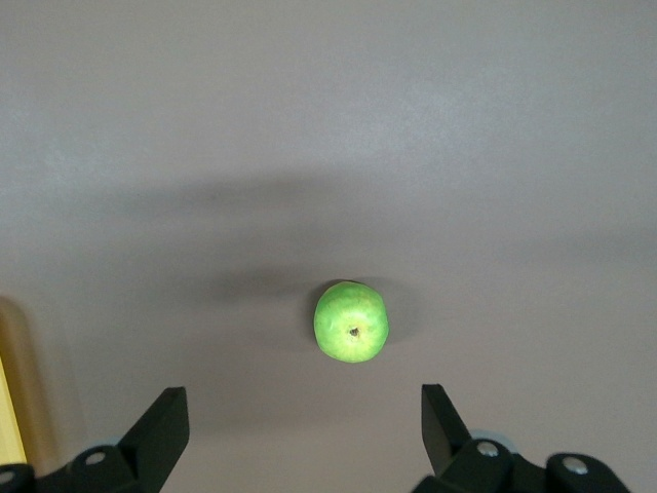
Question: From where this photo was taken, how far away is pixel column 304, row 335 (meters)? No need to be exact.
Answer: Approximately 0.45 meters.

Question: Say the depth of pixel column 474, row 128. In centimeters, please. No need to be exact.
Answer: Roughly 40 centimeters.

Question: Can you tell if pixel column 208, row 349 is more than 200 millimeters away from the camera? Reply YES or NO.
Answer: YES

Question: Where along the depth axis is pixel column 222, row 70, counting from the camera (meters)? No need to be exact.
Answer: About 0.39 meters.

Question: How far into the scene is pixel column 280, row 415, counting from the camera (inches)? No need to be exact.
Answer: The camera is 19 inches from pixel column 280, row 415.

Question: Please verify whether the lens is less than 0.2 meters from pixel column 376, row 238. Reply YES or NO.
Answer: NO

